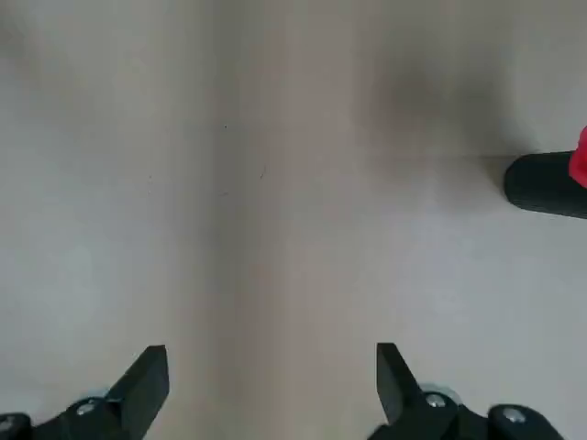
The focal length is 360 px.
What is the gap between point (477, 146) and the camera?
599mm

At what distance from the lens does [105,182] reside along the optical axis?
0.60 metres

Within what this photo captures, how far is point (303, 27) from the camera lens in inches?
22.62

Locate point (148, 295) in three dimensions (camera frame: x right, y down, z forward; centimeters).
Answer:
(-26.2, 13.2, 63.2)

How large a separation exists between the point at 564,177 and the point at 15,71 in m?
0.84

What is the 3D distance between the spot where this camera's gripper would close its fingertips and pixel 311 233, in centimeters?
46.5

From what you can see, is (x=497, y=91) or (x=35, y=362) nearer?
(x=497, y=91)

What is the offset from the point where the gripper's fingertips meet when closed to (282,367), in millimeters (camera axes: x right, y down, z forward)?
(-13, 213, 494)

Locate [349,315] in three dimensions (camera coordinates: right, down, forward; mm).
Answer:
(99, 169, 637)

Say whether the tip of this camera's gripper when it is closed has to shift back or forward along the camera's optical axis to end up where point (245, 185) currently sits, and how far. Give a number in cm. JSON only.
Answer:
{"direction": "forward", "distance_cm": 45.1}

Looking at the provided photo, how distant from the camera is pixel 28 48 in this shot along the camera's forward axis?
0.58m

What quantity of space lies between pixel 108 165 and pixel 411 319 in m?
0.59

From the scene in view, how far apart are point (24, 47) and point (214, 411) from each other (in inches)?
27.94

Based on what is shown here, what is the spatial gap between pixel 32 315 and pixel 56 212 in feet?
0.65

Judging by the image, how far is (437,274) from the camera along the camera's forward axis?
62.8 centimetres

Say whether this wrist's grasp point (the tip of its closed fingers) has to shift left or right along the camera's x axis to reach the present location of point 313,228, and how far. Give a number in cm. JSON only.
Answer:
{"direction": "right", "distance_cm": 4.1}

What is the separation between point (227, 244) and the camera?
0.62 m

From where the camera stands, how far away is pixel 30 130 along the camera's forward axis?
59.4cm

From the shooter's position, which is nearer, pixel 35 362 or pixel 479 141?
pixel 479 141

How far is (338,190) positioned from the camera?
609 millimetres

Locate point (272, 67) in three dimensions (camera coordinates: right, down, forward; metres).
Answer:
(-0.036, -0.254, 0.583)

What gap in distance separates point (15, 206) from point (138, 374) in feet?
2.15

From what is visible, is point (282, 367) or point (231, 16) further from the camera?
point (282, 367)

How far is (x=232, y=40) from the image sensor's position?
1.894 feet

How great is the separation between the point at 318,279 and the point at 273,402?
252 millimetres
